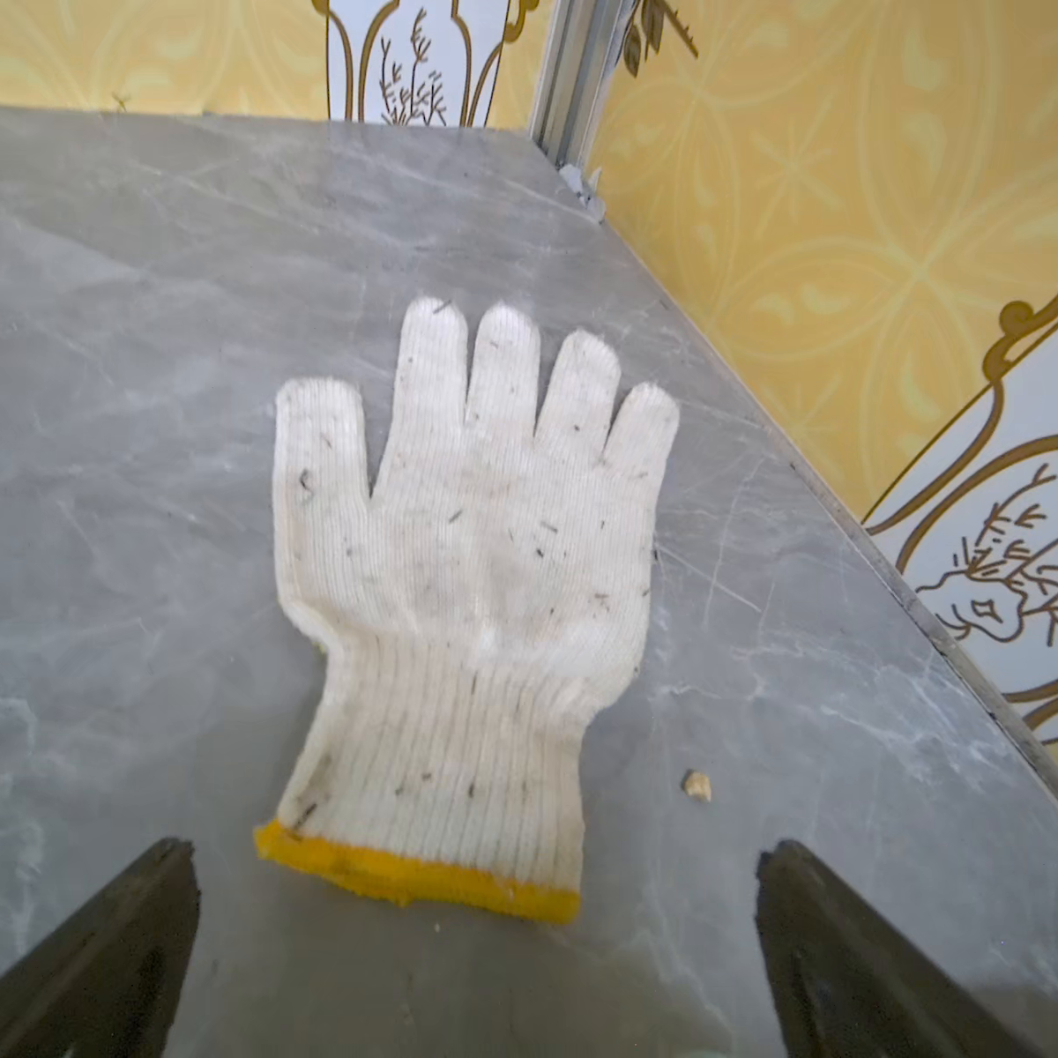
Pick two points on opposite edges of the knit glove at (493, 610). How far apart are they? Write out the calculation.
Real size ~ 11.8 cm
Edges: (277, 579), (645, 632)
Apparent size = sqrt((645 - 277)**2 + (632 - 579)**2) = 372 px
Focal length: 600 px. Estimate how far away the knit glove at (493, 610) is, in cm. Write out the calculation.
Depth = focal length * real size / apparent size = 600 * 11.8 / 372 = 19.0 cm
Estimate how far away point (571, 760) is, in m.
0.161
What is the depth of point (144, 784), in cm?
14.9
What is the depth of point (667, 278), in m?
0.414
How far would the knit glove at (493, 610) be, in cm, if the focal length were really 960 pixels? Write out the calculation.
Depth = focal length * real size / apparent size = 960 * 11.8 / 372 = 30.5 cm
